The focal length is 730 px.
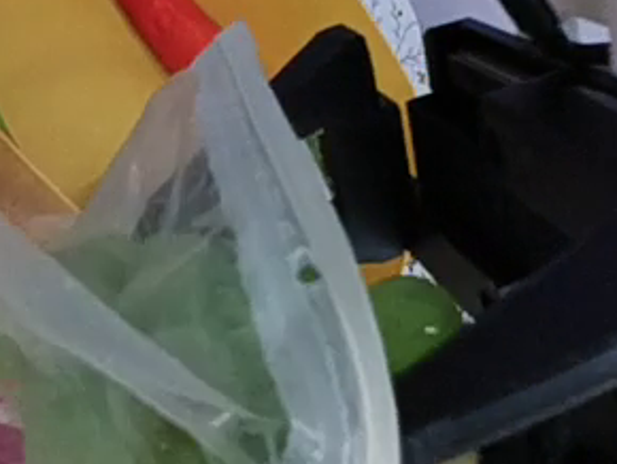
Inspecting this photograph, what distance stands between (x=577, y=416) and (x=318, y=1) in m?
0.33

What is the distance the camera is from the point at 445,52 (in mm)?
180

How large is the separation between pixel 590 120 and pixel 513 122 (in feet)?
0.05

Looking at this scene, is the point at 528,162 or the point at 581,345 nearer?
the point at 581,345

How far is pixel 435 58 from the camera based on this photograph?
0.18 metres

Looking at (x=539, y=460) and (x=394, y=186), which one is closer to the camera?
(x=539, y=460)

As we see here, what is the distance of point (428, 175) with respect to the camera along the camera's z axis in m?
0.20

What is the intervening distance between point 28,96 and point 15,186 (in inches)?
5.08

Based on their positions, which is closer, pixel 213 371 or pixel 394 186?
pixel 213 371

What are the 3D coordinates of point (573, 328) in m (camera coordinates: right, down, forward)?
(0.034, 0.013, 0.089)

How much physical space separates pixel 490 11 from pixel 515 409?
0.65 metres

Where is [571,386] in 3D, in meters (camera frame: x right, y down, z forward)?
(0.034, 0.020, 0.088)

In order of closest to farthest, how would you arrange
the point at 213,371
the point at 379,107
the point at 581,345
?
the point at 581,345 < the point at 213,371 < the point at 379,107

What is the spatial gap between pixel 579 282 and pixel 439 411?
0.084 ft

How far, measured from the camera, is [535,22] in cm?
13.2

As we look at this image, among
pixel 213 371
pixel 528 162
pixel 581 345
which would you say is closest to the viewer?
pixel 581 345

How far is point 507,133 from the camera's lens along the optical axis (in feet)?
0.45

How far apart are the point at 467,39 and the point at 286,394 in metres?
0.12

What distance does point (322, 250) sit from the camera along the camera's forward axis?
0.10 meters

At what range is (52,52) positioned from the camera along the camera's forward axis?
365 mm

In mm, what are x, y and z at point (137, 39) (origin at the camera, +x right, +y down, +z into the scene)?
(-101, -113, 410)

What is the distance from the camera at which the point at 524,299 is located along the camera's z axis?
0.10 metres

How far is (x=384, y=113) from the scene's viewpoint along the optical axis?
0.19 m
